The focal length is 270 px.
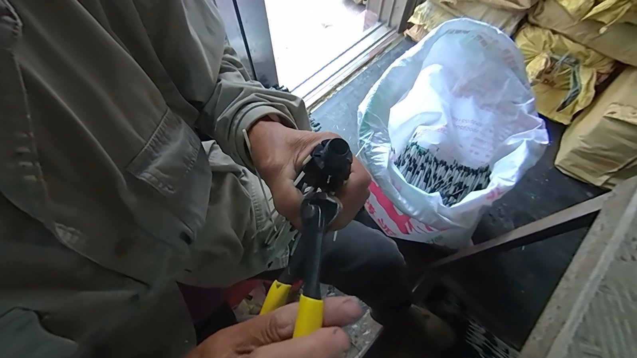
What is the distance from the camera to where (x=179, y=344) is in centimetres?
35.7

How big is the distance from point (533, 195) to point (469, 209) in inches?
34.71

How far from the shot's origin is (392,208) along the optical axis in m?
0.78

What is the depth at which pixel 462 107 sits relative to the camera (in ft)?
2.53

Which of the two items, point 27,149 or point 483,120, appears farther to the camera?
point 483,120

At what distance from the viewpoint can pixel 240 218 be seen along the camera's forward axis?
39.9 cm

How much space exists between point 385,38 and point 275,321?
1786mm

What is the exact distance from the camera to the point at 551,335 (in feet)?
0.82

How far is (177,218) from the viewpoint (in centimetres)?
23.9

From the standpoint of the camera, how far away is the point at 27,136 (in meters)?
0.13

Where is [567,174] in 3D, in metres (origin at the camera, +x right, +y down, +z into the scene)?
(1.083, -0.018, 1.192)

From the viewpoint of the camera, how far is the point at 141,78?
0.634 ft

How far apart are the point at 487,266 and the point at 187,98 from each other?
1.23 meters

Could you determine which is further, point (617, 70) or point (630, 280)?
point (617, 70)

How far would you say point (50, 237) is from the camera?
0.497 ft

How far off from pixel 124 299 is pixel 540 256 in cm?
126.7

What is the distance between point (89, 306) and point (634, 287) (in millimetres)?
426

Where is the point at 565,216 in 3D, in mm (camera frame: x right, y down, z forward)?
(356, 54, 395)

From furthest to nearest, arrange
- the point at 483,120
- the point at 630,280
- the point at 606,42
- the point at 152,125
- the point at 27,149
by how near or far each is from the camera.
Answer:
the point at 606,42 > the point at 483,120 > the point at 630,280 > the point at 152,125 > the point at 27,149

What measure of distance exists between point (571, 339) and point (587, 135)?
1.23 meters

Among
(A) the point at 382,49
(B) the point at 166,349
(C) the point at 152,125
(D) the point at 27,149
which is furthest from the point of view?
(A) the point at 382,49

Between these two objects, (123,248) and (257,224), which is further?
(257,224)

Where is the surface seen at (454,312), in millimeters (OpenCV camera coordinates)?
(425, 419, 856)
